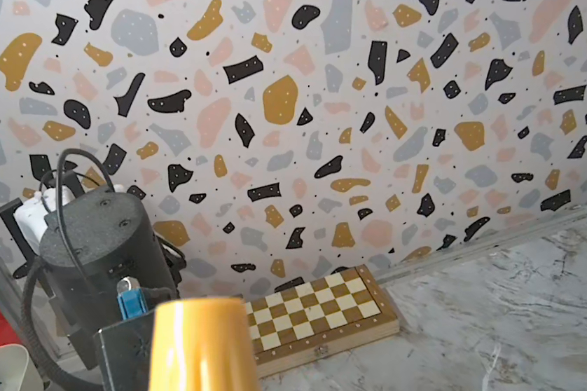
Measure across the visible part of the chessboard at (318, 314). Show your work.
Physical span ≈ 11.7 cm
Edges: (308, 282), (331, 354)
Span in pixels = sqrt((331 - 308)^2 + (354 - 282)^2) = 76 px
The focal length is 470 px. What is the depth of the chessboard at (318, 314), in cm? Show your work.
Distance from the camera = focal length * physical span / span in pixels = 470 * 11.7 / 76 = 72.4 cm
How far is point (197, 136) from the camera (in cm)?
68.2
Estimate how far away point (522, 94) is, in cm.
73.0
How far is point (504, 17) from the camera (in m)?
0.665
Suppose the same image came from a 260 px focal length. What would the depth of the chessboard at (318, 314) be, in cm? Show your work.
Distance from the camera = focal length * physical span / span in pixels = 260 * 11.7 / 76 = 40.0 cm
